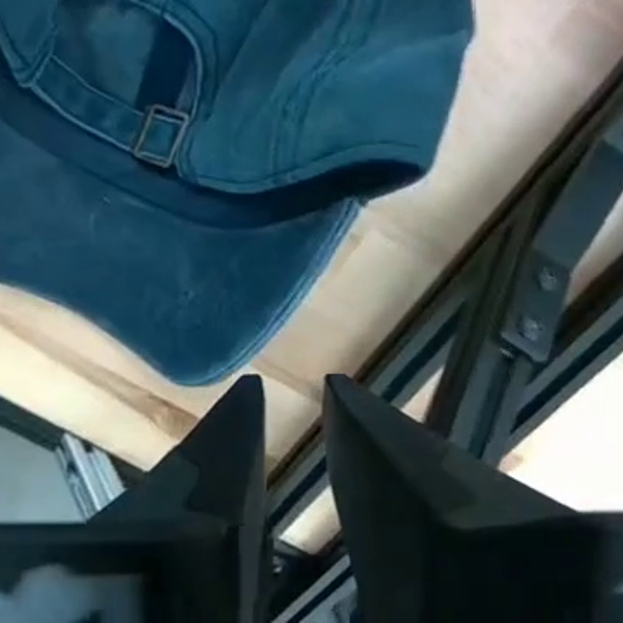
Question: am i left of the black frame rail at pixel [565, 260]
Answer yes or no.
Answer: yes

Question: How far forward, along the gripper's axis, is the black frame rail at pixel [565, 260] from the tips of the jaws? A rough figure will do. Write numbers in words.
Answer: eighty-seven millimetres

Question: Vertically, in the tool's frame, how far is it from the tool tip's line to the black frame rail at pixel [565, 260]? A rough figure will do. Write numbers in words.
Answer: five millimetres up

